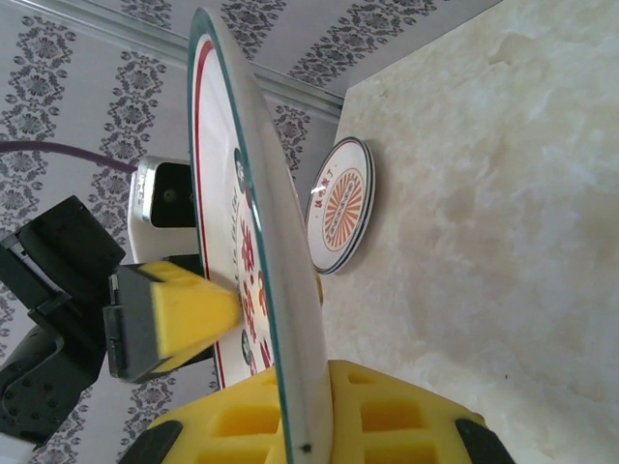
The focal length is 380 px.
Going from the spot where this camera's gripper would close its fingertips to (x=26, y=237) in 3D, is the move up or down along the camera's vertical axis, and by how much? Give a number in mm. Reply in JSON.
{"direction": "up", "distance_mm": 35}

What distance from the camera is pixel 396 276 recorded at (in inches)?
16.55

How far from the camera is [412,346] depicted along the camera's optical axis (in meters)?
0.370

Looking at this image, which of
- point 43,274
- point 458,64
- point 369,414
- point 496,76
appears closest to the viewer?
point 369,414

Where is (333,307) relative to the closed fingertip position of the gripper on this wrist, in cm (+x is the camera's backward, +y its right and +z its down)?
(-44.8, 3.3, 6.7)

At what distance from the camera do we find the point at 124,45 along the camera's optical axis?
605 mm

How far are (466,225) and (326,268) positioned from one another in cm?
23.3

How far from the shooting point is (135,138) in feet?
2.063

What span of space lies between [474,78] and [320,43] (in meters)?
0.247

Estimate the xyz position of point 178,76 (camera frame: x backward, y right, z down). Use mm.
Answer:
(-639, -222, -269)

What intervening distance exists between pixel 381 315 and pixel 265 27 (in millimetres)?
415

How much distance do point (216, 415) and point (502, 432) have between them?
0.270m

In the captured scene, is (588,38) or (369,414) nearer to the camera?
(369,414)

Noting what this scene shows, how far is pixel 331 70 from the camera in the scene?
605 mm

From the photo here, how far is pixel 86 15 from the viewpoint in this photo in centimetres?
57.1

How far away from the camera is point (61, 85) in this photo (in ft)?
1.915

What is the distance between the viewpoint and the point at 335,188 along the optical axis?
0.575m

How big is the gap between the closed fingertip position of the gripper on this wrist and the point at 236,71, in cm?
7.2

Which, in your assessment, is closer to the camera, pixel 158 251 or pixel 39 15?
pixel 158 251

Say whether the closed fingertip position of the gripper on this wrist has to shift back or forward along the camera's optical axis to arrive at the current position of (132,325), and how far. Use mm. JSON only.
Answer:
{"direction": "forward", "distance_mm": 90}

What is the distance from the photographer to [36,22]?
0.563 meters

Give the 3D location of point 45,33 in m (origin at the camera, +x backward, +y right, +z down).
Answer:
(-0.569, -0.398, -0.306)

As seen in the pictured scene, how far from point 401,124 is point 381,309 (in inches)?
9.13

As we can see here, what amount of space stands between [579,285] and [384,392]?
22.7cm

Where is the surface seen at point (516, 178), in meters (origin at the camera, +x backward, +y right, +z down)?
(-0.300, 0.164, -0.046)

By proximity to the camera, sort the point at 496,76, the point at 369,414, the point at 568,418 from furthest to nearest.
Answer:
the point at 496,76 > the point at 568,418 > the point at 369,414
